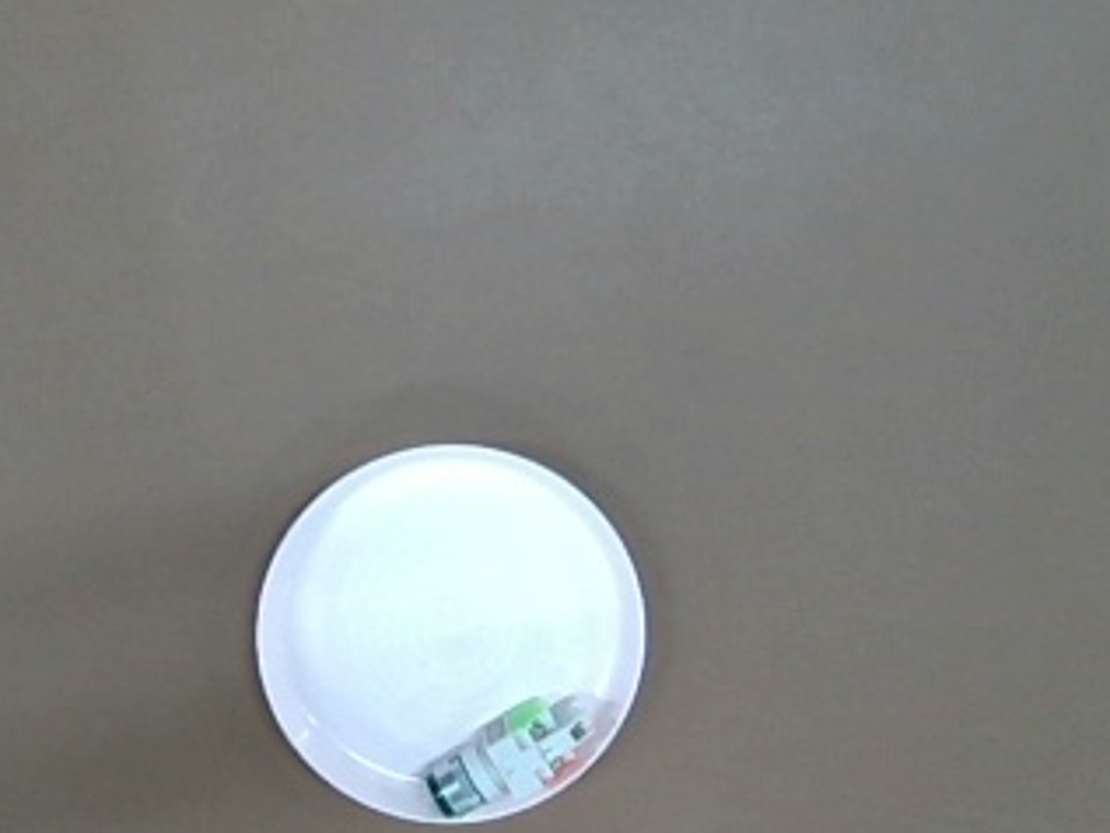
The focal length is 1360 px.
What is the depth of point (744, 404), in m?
0.647
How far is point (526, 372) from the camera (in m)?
0.644
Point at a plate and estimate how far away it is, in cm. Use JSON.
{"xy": [449, 589], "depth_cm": 65.6}
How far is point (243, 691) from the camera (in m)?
0.667
